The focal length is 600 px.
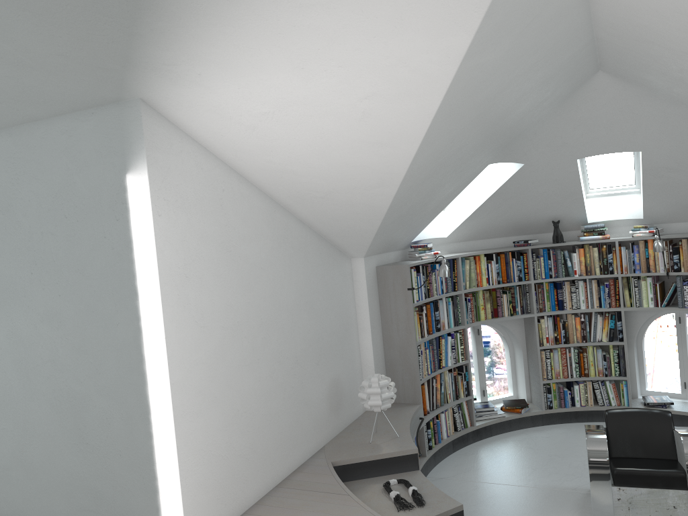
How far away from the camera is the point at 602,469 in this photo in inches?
179

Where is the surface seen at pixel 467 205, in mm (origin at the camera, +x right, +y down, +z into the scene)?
(1329, -367, 6384)

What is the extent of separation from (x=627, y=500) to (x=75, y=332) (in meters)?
4.13

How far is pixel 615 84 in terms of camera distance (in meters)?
4.97

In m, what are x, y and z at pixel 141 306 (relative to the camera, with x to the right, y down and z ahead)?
(-1.16, 0.38, 3.40)

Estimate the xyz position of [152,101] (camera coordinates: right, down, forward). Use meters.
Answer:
(-1.07, -0.78, 3.33)

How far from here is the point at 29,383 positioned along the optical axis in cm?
384

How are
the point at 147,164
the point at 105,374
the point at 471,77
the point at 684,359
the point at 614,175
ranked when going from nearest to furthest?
the point at 471,77
the point at 147,164
the point at 105,374
the point at 684,359
the point at 614,175

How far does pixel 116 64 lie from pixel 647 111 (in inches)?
170

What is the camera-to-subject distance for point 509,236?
706cm

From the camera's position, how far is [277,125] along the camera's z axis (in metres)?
3.48

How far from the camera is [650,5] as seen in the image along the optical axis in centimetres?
283

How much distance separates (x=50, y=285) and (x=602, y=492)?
4.23 meters

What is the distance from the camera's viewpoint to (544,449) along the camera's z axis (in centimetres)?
611

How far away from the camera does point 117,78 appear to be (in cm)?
315

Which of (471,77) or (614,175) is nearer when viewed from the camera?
(471,77)

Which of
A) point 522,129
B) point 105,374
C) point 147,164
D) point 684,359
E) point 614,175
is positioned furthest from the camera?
point 614,175

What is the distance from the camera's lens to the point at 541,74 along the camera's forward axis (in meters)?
3.88

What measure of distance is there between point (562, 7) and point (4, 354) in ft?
13.0

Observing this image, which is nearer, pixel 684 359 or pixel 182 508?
pixel 182 508

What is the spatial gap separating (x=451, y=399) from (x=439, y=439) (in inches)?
18.3

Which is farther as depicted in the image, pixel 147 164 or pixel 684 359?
pixel 684 359

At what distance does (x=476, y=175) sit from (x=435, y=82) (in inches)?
105
